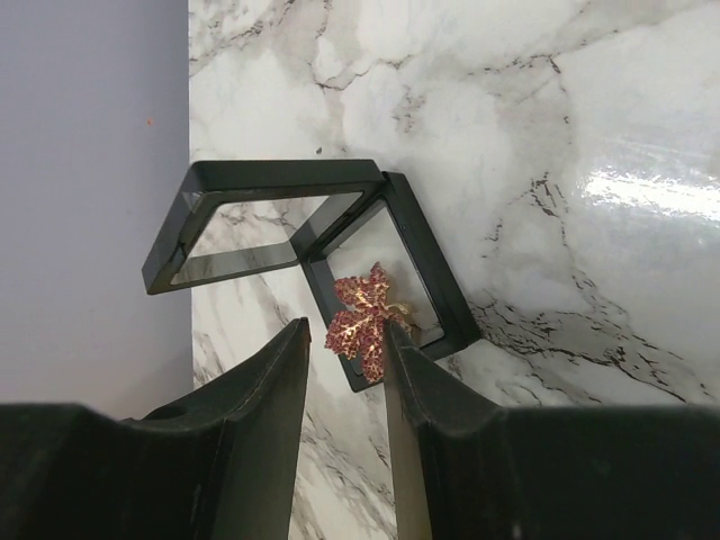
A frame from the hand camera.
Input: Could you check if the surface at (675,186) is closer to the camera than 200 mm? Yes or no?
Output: yes
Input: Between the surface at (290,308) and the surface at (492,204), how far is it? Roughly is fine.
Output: About 132 mm.
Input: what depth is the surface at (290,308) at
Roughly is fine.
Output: I'd say 239 mm.
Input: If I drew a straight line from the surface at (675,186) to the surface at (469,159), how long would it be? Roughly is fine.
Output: About 60 mm.
